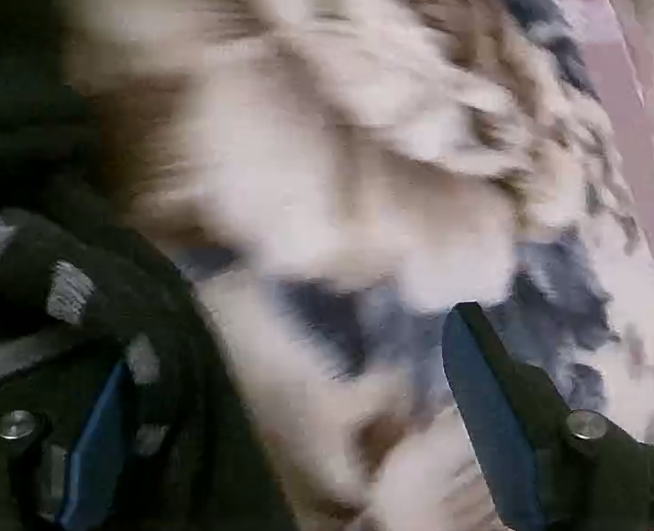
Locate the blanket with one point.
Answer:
[353,94]

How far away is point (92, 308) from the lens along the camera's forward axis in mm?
89

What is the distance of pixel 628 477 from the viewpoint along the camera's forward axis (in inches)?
2.46

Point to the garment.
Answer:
(69,269)

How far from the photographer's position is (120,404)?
0.088 metres

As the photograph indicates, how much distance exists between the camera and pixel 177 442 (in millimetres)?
95

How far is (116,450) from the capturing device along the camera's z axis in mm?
86

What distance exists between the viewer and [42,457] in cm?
6.8

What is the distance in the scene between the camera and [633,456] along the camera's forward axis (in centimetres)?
6.6

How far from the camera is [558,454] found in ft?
0.227

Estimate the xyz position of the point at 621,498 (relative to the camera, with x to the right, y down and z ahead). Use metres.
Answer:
(0.036, 0.031, 0.059)

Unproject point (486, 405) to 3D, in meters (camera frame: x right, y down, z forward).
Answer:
(0.026, 0.023, 0.087)
